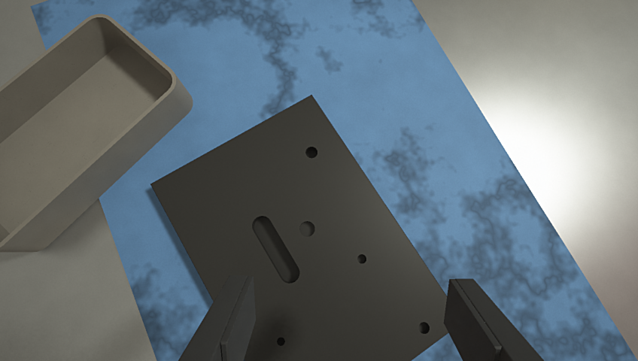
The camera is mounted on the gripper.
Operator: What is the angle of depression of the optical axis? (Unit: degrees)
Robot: 77
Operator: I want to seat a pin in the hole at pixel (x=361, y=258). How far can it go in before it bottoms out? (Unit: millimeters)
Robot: 6
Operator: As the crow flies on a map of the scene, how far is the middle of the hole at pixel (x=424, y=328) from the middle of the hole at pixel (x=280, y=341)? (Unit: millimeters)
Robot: 97
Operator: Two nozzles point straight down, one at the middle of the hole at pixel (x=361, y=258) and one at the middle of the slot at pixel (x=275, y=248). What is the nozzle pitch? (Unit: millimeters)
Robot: 61
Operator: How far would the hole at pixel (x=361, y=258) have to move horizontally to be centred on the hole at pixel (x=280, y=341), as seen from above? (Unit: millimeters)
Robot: 77
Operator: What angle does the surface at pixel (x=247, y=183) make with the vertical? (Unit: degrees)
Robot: 90
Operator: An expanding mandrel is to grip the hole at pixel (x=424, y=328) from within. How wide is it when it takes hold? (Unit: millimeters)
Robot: 8
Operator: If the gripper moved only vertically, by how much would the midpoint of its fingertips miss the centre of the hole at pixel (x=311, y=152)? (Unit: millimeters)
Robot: 91
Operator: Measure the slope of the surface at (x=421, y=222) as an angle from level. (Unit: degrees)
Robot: 0
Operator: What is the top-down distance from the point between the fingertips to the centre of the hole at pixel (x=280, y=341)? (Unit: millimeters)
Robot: 52
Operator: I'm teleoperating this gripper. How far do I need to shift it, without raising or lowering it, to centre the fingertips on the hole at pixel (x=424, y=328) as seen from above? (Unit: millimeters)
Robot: 72
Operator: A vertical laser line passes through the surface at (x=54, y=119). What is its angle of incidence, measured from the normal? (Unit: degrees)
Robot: 0
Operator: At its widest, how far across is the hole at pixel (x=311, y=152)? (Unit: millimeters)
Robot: 9
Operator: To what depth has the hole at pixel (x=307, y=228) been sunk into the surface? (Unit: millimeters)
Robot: 5
